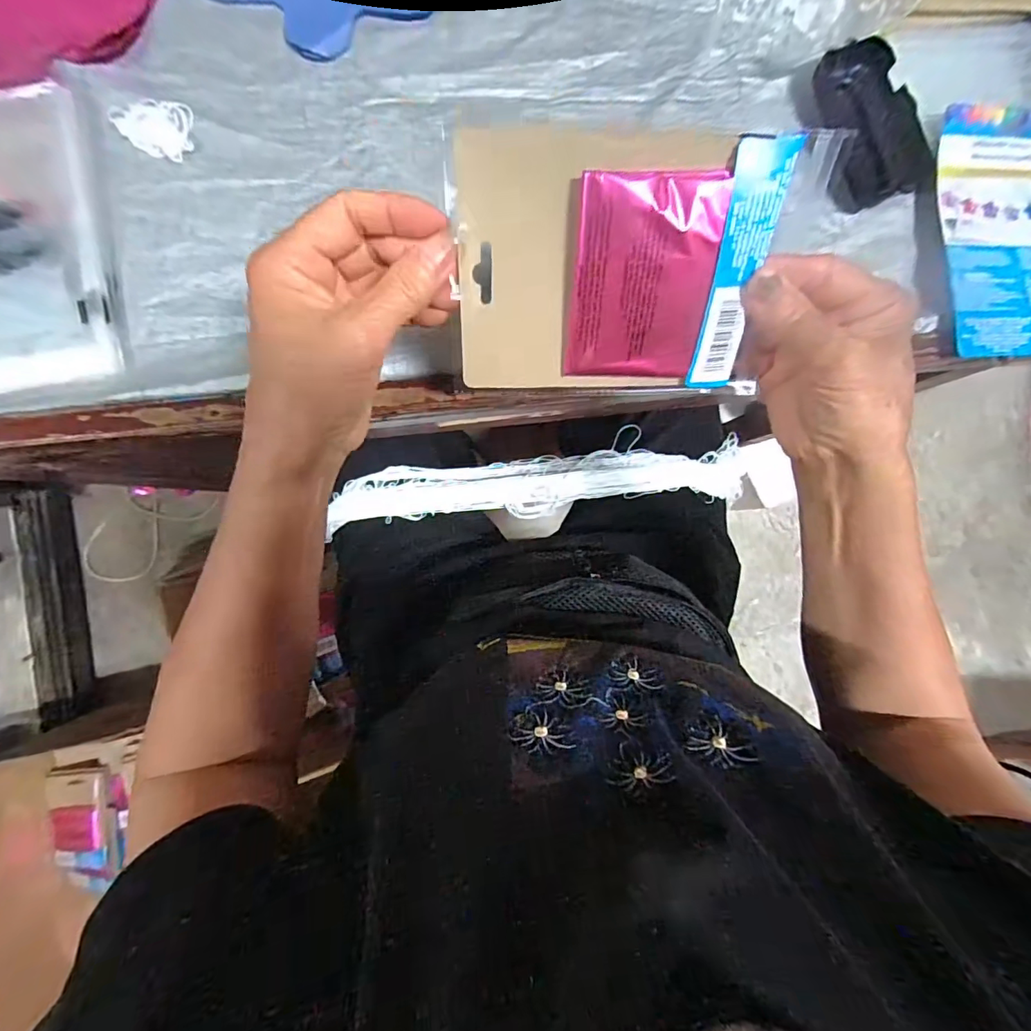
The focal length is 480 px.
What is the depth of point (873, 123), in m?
0.332
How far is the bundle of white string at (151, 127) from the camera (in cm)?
31.9
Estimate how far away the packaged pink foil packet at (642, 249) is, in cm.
24.0
